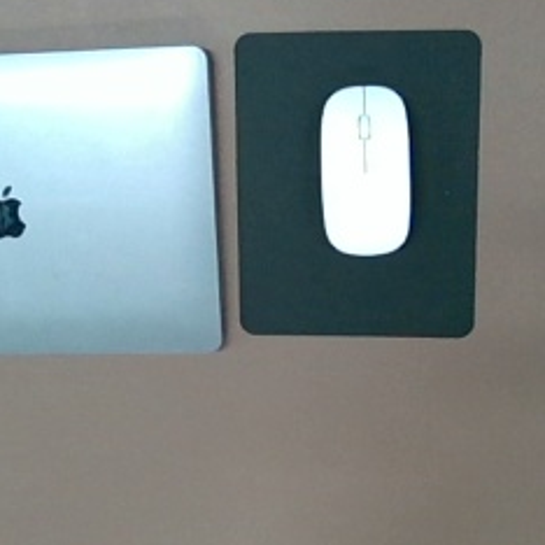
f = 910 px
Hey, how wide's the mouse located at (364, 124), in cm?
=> approx. 5.7cm
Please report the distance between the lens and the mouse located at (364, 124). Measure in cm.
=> approx. 58.9cm
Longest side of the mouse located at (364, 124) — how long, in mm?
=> approx. 112mm
